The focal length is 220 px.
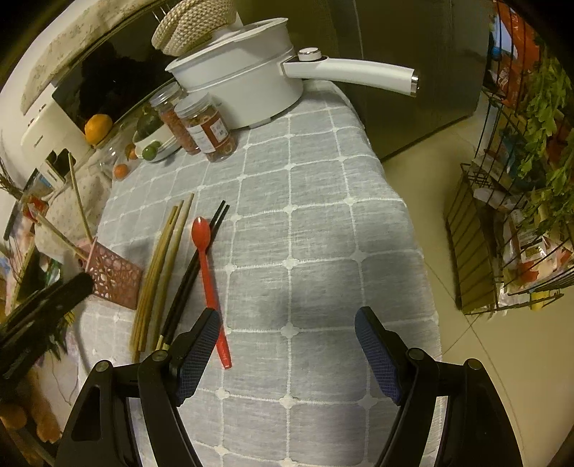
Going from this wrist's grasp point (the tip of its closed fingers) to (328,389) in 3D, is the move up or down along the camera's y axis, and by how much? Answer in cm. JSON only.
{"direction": "down", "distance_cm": 8.4}

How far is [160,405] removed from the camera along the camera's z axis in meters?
0.046

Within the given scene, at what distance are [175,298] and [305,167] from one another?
0.236 meters

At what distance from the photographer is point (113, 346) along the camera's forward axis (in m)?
0.241

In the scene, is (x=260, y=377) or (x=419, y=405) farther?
(x=260, y=377)

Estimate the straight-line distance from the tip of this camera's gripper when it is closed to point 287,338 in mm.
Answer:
81

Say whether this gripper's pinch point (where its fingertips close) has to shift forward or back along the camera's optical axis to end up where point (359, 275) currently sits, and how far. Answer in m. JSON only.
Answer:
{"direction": "forward", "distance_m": 0.075}

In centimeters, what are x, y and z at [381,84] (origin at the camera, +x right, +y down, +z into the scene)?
(12.0, -21.7, 20.6)

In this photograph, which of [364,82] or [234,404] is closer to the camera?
[234,404]

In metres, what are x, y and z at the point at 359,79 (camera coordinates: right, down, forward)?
(0.095, -0.231, 0.218)

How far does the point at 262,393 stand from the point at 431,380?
0.555 ft

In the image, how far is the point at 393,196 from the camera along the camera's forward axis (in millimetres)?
231

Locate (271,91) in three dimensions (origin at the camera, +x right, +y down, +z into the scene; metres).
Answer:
(-0.028, -0.262, 0.290)

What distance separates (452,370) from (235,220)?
26.5 centimetres

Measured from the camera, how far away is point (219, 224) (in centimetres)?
27.7

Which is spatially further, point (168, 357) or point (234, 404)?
point (234, 404)

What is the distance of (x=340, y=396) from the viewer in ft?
0.523

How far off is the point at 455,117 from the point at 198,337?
3.608 ft

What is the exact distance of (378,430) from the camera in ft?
0.443

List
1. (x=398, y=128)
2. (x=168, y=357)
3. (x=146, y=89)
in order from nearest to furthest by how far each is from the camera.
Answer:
(x=168, y=357) < (x=146, y=89) < (x=398, y=128)

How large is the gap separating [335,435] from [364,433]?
0.084 feet

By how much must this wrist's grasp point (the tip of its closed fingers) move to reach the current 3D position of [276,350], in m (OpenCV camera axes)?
(-0.013, 0.056, 0.065)

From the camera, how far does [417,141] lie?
63.6 centimetres

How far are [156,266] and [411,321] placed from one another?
0.315 m

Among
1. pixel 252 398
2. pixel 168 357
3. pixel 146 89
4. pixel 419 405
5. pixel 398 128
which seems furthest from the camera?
pixel 398 128

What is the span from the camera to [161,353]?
0.070m

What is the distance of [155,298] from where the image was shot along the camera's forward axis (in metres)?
0.257
